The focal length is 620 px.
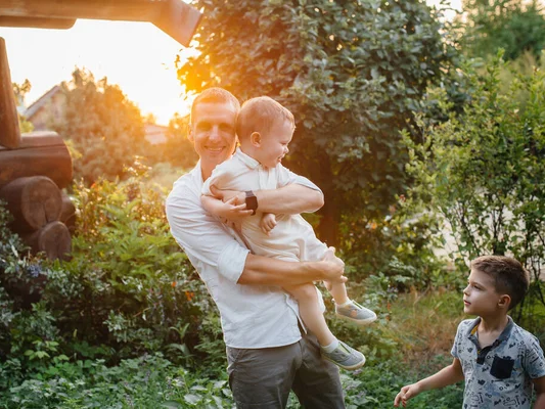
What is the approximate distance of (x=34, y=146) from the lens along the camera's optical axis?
6333 millimetres

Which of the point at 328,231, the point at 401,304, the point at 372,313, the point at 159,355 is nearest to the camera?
the point at 372,313

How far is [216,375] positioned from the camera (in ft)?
15.1

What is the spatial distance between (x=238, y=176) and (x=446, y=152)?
3018mm

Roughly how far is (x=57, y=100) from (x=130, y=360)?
23.5 m

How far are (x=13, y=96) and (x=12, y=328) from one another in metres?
2.56

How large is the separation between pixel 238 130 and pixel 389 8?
215 inches

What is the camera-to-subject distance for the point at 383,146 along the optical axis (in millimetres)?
6794

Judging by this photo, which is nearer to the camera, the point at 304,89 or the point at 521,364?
the point at 521,364

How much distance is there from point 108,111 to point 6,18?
42.7 ft

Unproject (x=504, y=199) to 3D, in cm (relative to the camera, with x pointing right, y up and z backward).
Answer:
(171, 3, -456)

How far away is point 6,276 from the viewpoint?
5479 millimetres

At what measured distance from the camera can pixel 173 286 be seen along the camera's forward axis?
5152 millimetres

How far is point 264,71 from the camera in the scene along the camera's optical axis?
6.47 m

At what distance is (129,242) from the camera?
5.74 metres

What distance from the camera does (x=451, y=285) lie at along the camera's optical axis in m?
6.60

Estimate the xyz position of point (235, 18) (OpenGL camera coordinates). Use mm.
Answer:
(-407, 2050, -6791)

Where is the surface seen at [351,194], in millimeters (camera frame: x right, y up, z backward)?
(933, 115, -7309)

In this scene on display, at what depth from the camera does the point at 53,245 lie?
6.09 metres

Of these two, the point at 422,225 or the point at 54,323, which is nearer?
the point at 54,323

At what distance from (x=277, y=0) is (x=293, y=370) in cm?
472

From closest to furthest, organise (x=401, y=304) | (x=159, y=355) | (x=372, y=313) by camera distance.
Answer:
(x=372, y=313) → (x=159, y=355) → (x=401, y=304)

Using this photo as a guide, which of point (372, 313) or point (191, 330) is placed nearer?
point (372, 313)
